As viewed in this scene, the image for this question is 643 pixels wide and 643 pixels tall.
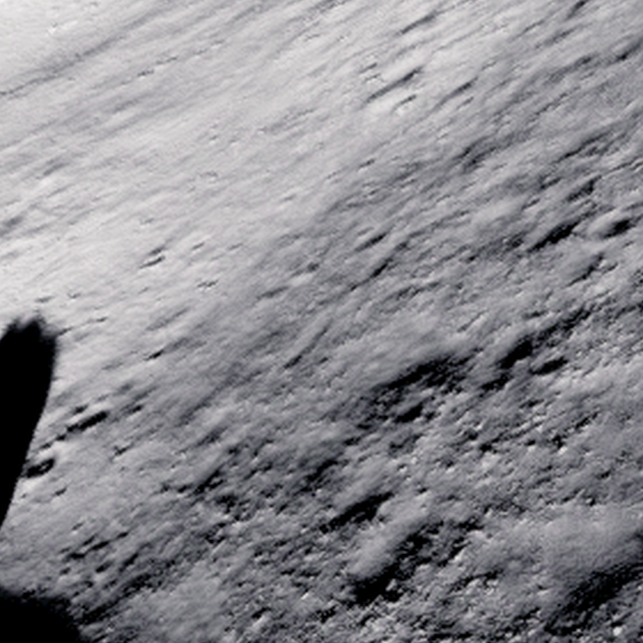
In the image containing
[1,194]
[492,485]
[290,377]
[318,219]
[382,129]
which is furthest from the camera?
[1,194]

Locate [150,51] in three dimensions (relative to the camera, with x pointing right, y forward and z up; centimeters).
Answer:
(-803, 3455, 1289)

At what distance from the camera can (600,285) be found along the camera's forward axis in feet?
26.2

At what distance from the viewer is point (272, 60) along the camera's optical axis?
24.8 metres

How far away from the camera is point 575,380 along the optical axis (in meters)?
7.26

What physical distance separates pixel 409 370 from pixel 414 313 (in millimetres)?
1177

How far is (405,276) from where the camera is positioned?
439 inches

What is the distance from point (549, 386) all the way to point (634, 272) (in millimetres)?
1638

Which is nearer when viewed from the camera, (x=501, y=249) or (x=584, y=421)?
(x=584, y=421)

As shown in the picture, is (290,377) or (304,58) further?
(304,58)

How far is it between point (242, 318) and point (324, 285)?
2.06 m

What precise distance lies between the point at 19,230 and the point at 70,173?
9.77 feet

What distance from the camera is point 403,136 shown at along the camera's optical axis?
599 inches

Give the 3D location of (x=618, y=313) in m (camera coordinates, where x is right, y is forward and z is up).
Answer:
(3.12, 7.48, 0.10)

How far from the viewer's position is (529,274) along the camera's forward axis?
9032mm

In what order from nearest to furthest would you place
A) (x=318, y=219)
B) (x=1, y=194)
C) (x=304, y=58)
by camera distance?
(x=318, y=219) < (x=304, y=58) < (x=1, y=194)

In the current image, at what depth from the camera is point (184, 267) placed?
17.5 meters

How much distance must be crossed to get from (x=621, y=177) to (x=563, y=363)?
10.3 feet

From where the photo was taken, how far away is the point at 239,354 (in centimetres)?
1305

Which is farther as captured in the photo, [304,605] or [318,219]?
[318,219]

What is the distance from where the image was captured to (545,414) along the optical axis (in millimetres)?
7218

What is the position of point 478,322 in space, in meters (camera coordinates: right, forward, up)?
(1.98, 9.05, 0.01)

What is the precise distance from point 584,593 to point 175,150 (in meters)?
20.8
